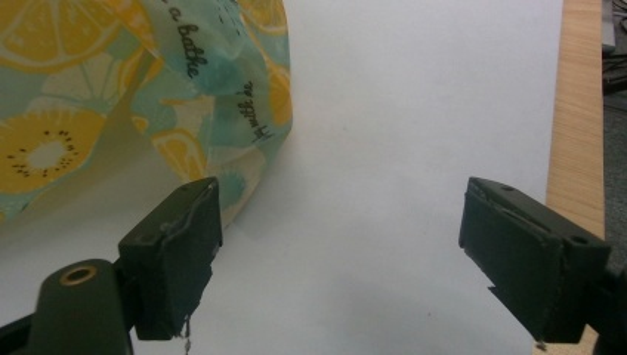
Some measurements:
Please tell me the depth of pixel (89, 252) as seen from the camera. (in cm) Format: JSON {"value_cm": 16.2}
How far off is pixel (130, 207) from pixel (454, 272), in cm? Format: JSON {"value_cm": 17.1}
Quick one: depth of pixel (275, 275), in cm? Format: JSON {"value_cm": 15.5}
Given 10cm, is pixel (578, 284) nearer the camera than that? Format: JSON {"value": true}
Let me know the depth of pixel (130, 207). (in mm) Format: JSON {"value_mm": 174}
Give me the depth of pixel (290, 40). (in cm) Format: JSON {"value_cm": 24.5}
